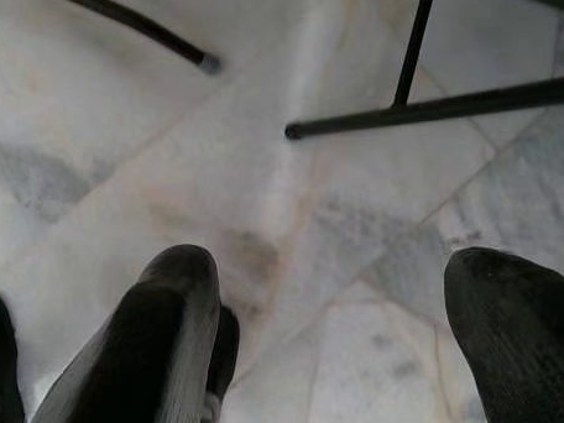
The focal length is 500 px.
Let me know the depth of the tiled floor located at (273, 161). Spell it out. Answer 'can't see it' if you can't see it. sixty-eight centimetres
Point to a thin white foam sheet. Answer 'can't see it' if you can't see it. can't see it
